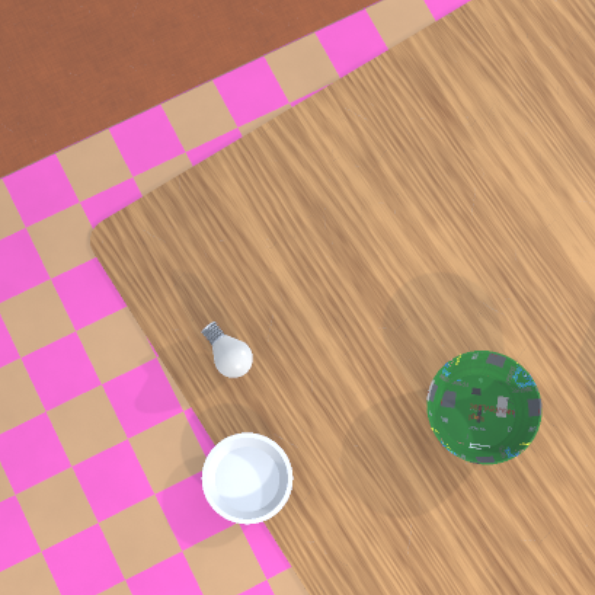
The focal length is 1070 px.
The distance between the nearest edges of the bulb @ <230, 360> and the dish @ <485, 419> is 115mm.
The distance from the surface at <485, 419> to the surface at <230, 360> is 171mm.
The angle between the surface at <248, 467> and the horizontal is 0°.
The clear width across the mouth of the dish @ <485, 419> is 71mm.
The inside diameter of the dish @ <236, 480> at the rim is 52mm.
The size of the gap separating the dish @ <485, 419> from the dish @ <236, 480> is 92mm.
